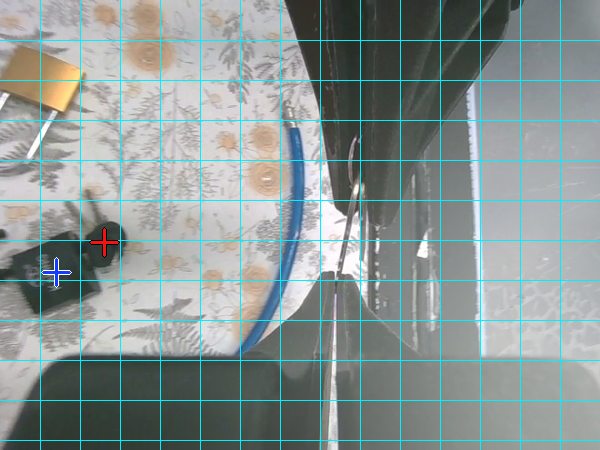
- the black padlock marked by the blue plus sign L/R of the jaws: left
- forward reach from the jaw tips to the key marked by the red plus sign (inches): 5.1
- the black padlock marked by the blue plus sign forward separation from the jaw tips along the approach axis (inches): 3.9
